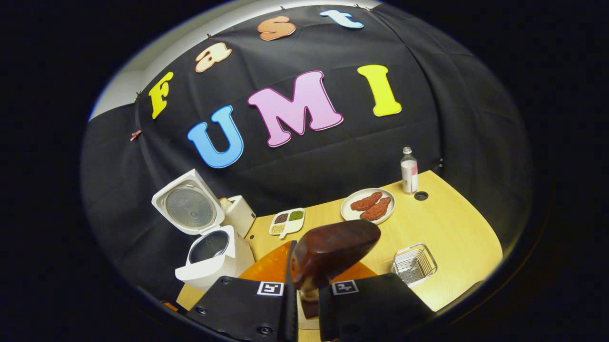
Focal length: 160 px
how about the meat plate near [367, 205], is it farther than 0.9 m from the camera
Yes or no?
no
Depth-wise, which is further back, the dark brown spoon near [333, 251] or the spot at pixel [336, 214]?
the spot at pixel [336, 214]
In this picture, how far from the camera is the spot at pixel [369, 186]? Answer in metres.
0.743 m
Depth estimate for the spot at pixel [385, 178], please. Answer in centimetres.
72.1 cm
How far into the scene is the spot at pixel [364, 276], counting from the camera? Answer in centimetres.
7.1 cm
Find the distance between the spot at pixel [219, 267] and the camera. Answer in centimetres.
24.5 cm
